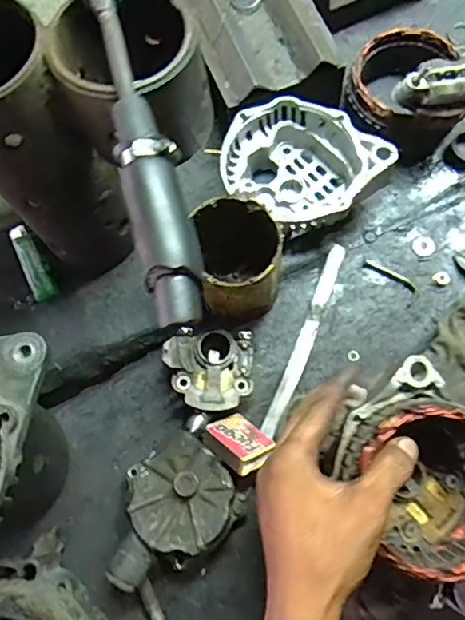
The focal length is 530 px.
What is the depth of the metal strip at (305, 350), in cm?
48.9
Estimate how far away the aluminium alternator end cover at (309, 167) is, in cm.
49.3
